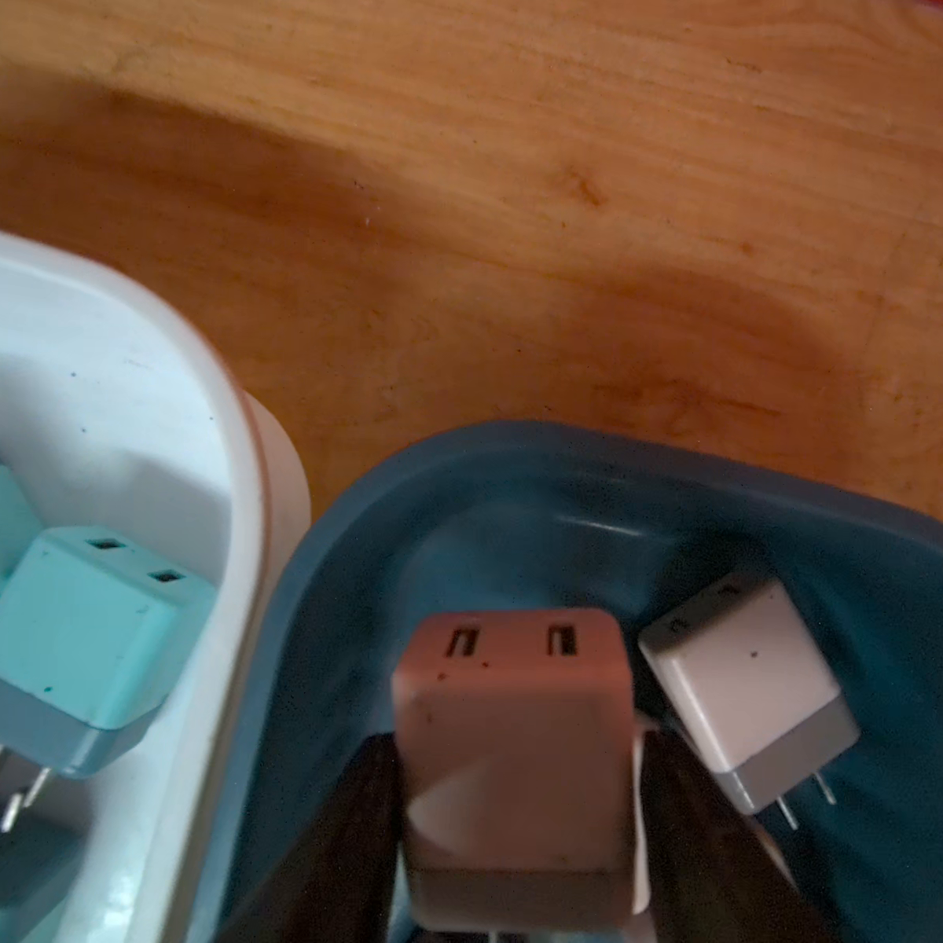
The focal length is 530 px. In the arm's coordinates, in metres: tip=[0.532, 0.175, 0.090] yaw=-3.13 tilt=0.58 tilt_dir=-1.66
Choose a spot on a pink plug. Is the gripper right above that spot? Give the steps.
Pink plug: at (509, 702)
Spot straight below the gripper: (523, 761)
Error right in the picture ≈ -0.004 m
Error up in the picture ≈ 0.015 m
Picture right, in the arm's axes = (cos(yaw), sin(yaw)) = (cos(-3.13), sin(-3.13)) = (-1.000, -0.012)
Picture up, in the arm's axes = (-sin(yaw), cos(yaw)) = (0.012, -1.000)
Move = error right × picture right + error up × picture up = -0.004 × (-1.000, -0.012) + 0.015 × (0.012, -1.000) = (0.004, -0.015) m
New position = tip + move = (0.532, 0.175) + (0.004, -0.015) = (0.536, 0.160) m
Distance to move = √(0.004² + (-0.015)²) = 0.016 m
Lined up (within 0.02 m)? 0.016 < 0.02, so yes
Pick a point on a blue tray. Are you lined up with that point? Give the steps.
Blue tray: at (926, 572)
Spot straight below the gripper: (523, 761)
Error right in the picture ≈ 0.086 m
Error up in the picture ≈ 0.031 m
Picture right, in the arm's axes = (cos(yaw), sin(yaw)) = (cos(-3.13), sin(-3.13)) = (-1.000, -0.012)
Picture up, in the arm's axes = (-sin(yaw), cos(yaw)) = (0.012, -1.000)
Move = error right × picture right + error up × picture up = 0.086 × (-1.000, -0.012) + 0.031 × (0.012, -1.000) = (-0.086, -0.032) m
New position = tip + move = (0.532, 0.175) + (-0.086, -0.032) = (0.446, 0.143) m
Distance to move = √((-0.086)² + (-0.032)²) = 0.092 m
Lined up (within 0.02 m)? 0.092 ≥ 0.02, so no
